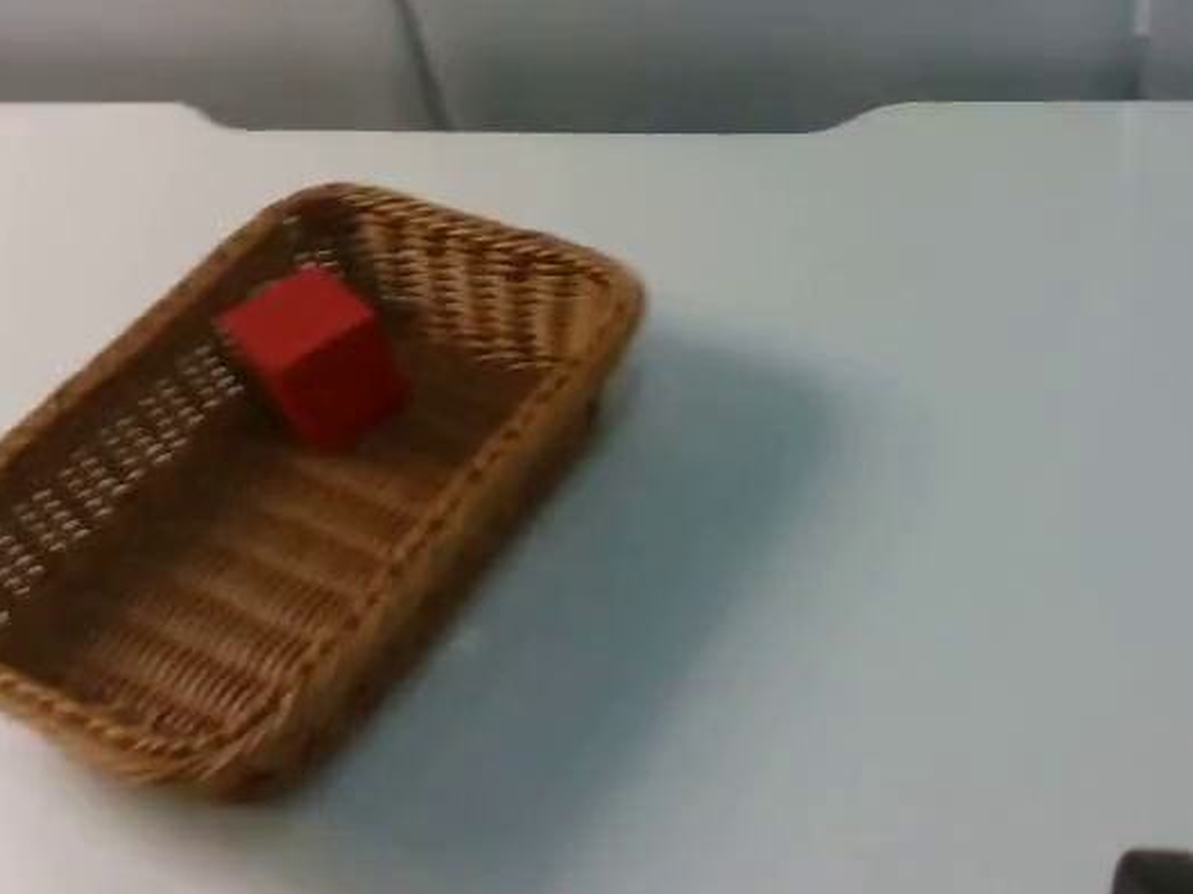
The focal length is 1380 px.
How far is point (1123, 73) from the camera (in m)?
0.773
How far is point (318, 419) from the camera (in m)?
0.606
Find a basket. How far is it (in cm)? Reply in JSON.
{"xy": [490, 478], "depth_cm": 52.9}
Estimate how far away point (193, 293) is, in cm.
61.9
